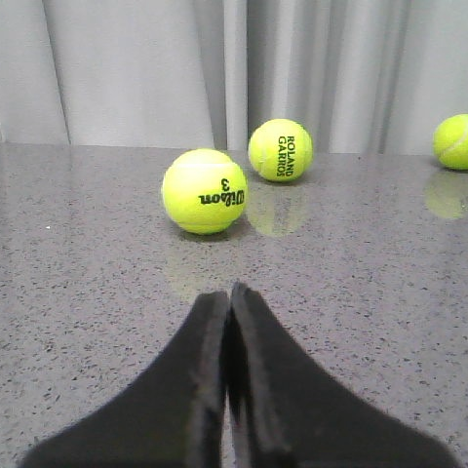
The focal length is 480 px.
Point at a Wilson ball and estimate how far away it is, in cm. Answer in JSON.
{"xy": [204, 191], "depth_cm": 35.0}
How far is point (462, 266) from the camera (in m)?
0.35
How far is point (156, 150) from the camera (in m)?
0.63
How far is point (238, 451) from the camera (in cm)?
9.2
